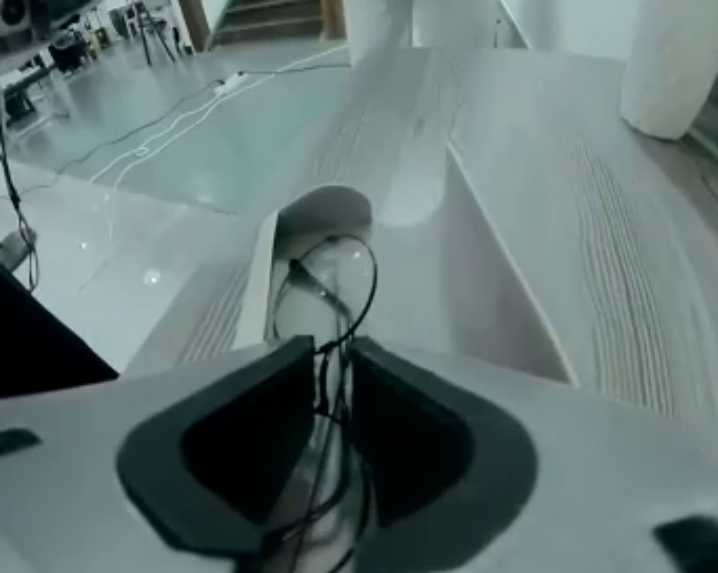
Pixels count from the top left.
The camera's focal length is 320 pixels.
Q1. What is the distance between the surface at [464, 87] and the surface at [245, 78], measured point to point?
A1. They're about 1.86 metres apart.

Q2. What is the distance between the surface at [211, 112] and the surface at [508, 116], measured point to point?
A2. They're about 1.68 metres apart.

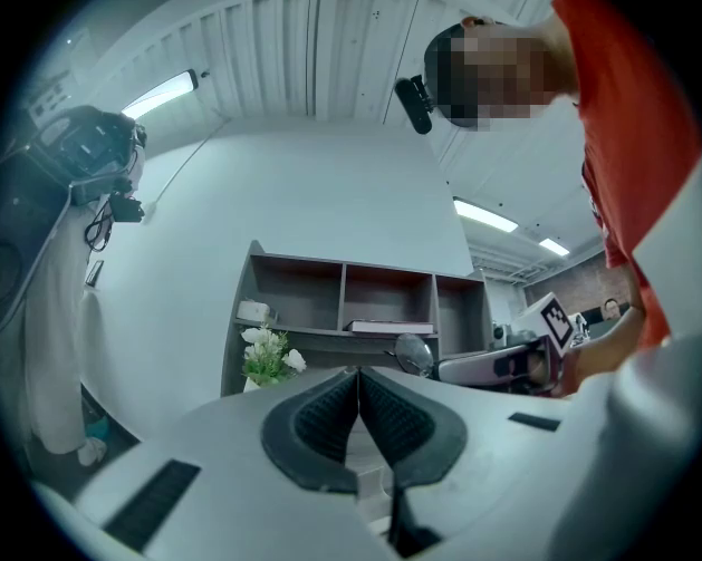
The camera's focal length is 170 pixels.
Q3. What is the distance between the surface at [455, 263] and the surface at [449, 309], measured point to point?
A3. They're about 0.25 metres apart.

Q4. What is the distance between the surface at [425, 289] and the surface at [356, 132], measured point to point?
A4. They're about 1.38 metres apart.

